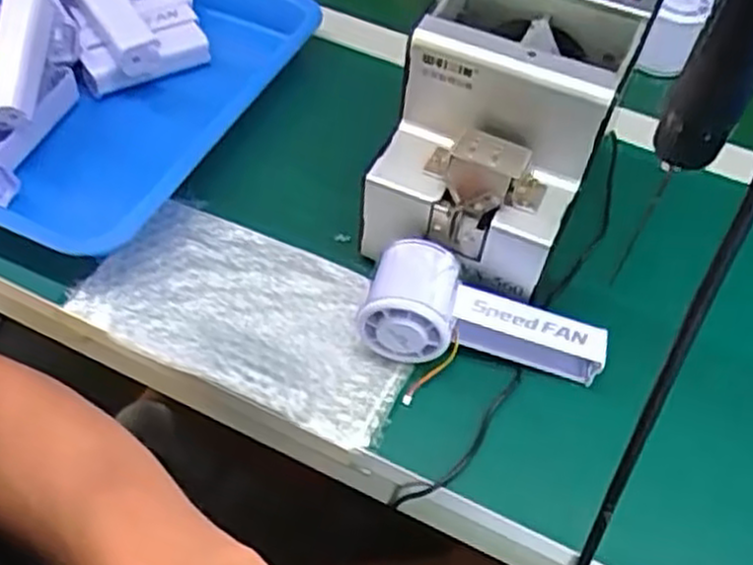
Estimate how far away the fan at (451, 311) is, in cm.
47.5
